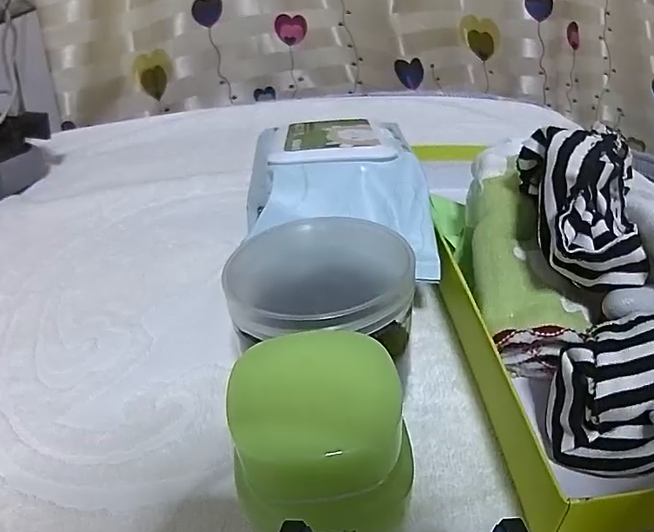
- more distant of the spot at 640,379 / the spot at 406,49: spot at 406,49
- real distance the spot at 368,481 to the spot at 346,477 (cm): 0.7
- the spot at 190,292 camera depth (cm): 29.0
